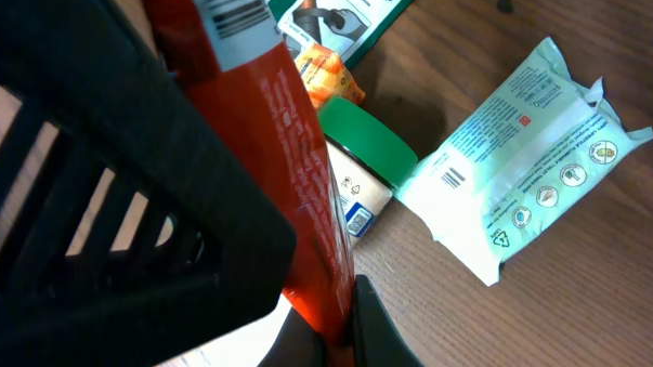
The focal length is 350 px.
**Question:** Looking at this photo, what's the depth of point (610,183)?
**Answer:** 0.205 meters

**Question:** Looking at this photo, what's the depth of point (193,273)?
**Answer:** 0.045 meters

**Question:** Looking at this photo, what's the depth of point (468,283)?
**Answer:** 0.219 meters

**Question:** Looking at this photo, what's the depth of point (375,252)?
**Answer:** 0.238 meters

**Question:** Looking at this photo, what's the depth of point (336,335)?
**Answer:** 0.072 meters

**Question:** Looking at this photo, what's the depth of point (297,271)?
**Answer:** 0.067 meters

